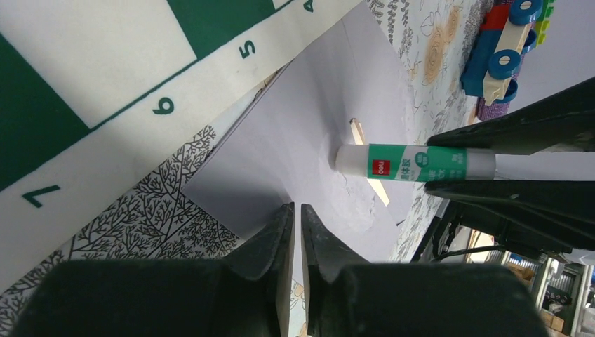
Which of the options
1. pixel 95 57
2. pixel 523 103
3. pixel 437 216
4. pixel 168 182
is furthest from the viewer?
pixel 523 103

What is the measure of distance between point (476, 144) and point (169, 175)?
5.41 inches

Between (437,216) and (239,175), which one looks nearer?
(239,175)

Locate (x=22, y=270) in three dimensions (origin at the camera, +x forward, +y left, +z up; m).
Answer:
(0.075, 0.069, -0.025)

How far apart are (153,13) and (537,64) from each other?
2.302ft

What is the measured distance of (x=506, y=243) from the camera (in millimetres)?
420

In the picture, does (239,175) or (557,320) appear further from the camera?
(557,320)

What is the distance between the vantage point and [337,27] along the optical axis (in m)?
0.145

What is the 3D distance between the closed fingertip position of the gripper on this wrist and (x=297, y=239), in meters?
0.027

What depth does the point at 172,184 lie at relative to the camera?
0.332 ft

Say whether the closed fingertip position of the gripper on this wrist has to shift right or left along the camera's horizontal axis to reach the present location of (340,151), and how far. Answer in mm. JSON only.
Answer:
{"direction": "right", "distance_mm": 26}

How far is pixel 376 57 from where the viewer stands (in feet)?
0.593

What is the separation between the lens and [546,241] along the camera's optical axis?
37.8cm

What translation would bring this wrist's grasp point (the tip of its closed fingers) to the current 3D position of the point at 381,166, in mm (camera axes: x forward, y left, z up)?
(7, -45, 22)

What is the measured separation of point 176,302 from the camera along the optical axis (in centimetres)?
3.1

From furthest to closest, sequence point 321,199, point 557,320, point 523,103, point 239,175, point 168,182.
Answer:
1. point 557,320
2. point 523,103
3. point 321,199
4. point 239,175
5. point 168,182

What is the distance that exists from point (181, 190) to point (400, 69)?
0.570ft

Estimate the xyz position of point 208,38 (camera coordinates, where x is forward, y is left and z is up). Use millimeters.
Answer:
(96, 29, 43)

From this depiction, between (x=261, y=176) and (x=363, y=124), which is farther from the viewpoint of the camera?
(x=363, y=124)

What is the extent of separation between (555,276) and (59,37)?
4.590 metres

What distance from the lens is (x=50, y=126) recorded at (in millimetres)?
71

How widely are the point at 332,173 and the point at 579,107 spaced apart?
0.360 feet

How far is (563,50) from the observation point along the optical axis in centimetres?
52.2

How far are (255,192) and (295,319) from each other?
10.6 centimetres

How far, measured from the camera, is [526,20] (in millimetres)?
303

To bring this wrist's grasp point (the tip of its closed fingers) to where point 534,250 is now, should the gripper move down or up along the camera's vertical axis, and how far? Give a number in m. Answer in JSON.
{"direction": "down", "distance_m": 0.085}

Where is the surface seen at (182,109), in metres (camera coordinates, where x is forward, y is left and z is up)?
(0.096, 0.037, 0.020)
